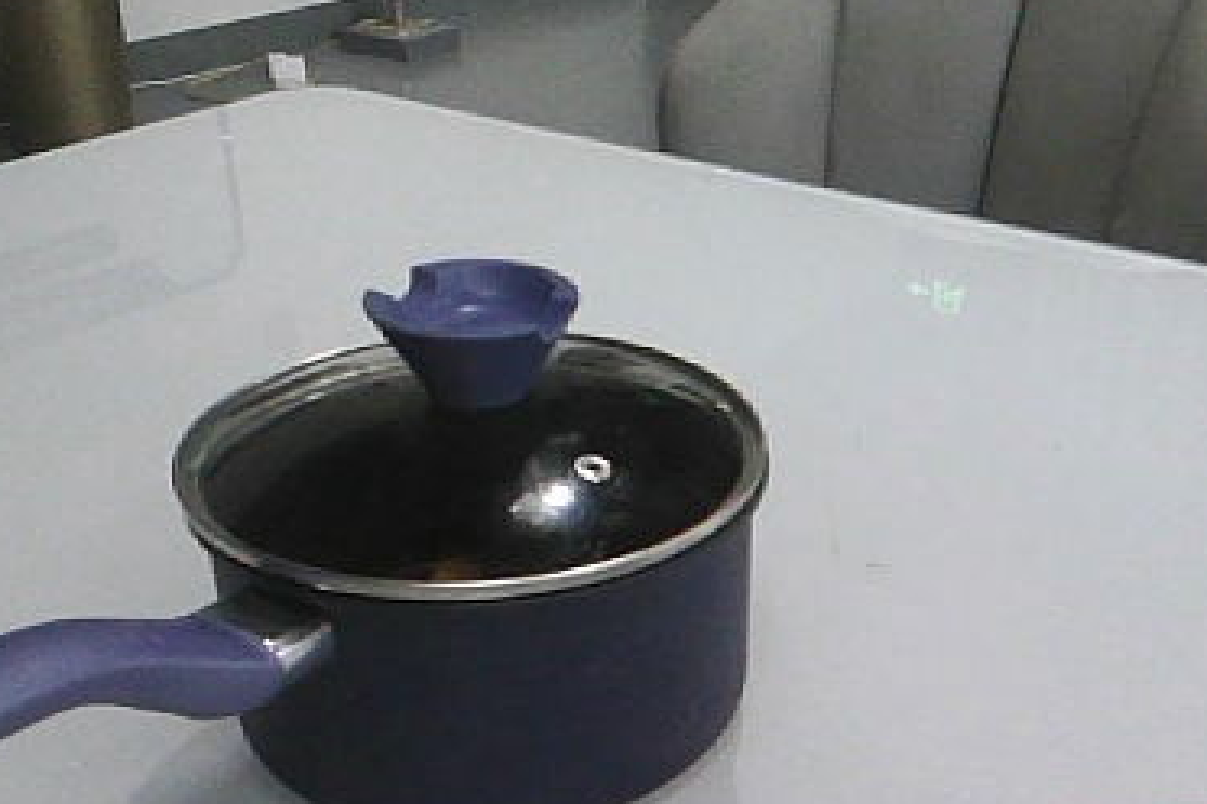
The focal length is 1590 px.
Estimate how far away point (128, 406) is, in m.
0.701
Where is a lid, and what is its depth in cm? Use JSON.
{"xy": [627, 416], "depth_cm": 51.2}
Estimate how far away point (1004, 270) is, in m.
0.885
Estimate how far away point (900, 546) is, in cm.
61.1
